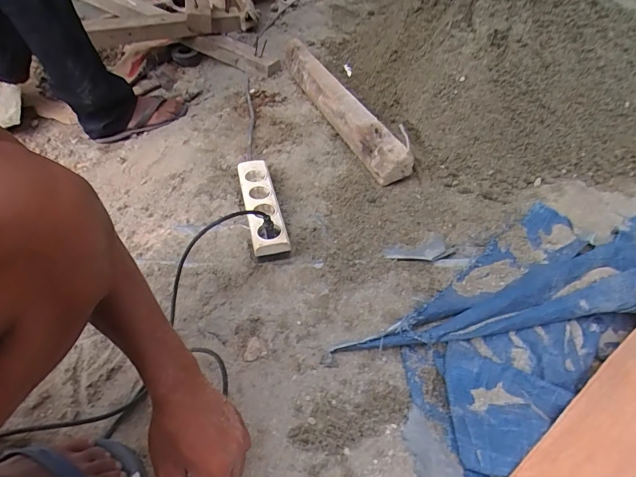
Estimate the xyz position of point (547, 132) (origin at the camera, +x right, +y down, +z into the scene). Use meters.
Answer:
(0.436, -0.202, 0.754)

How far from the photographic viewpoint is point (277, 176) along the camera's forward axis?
31.27 inches

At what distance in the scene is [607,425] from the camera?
0.45m

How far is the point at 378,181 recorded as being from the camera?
749mm

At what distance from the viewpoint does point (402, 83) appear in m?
0.84

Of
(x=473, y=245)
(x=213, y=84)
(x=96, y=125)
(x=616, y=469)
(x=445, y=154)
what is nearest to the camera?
(x=616, y=469)

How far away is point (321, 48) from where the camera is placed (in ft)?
3.93

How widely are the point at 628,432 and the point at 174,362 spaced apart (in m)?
0.49

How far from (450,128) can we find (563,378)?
0.48 meters

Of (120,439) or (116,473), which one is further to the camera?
(120,439)

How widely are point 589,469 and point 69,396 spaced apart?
62.9 centimetres

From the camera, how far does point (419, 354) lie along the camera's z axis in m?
0.56

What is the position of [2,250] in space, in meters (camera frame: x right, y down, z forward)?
(-0.174, 0.007, 0.218)

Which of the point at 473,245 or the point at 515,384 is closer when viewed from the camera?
the point at 515,384

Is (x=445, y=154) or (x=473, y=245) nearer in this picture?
(x=473, y=245)

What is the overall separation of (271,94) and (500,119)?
549 mm

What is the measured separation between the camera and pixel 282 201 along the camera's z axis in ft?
2.50

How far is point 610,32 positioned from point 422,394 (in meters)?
0.81

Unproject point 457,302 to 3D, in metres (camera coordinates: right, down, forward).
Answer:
(0.207, 0.094, 0.586)

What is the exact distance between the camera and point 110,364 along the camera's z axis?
55.5 cm

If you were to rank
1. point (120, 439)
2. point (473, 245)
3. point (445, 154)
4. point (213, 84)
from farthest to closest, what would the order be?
point (213, 84) → point (445, 154) → point (473, 245) → point (120, 439)

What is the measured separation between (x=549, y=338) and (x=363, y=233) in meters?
0.31

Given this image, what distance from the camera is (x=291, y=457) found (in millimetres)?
458
